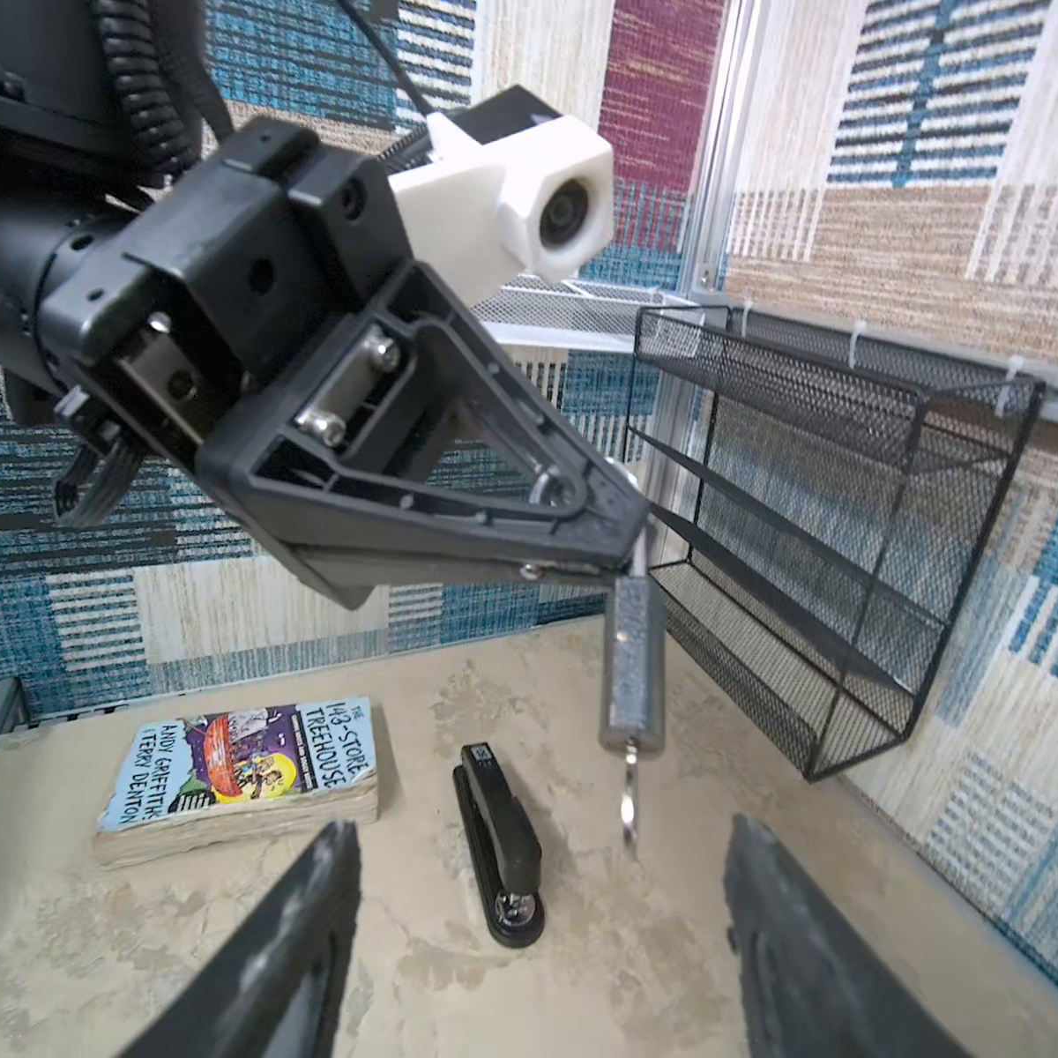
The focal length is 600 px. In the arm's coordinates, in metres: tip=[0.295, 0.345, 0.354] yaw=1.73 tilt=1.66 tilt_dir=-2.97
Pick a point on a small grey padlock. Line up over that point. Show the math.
Small grey padlock: at (631, 659)
Spot straight below the gripper: below the picture
Gap right in the picture ≈ 0.014 m
Gap up in the picture ≈ 0.025 m
Picture right, in the arm's axes = (cos(yaw), sin(yaw)) = (cos(1.73), sin(1.73)) = (-0.159, 0.987)
Picture up, in the arm's axes = (-sin(yaw), cos(yaw)) = (-0.987, -0.159)
Move = gap right · picture right + gap up · picture up = 0.014 · (-0.159, 0.987) + 0.025 · (-0.987, -0.159) = (-0.027, 0.010) m
Target = tip + move = (0.295, 0.345) + (-0.027, 0.010) = (0.268, 0.355) m
Length of the move = √((-0.027)² + 0.010²) = 0.029 m
Lined up before moving (within 0.02 m)? 0.029 ≥ 0.02, so no
